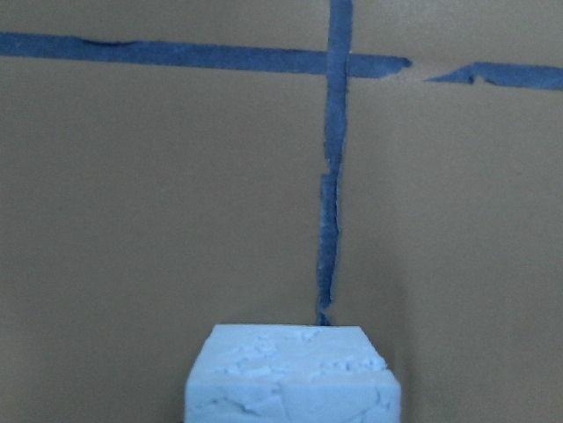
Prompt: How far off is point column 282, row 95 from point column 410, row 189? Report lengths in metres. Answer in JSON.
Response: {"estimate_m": 0.069}

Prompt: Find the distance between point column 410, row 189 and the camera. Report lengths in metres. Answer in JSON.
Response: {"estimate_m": 0.177}

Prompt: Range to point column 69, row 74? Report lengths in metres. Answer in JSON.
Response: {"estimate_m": 0.172}

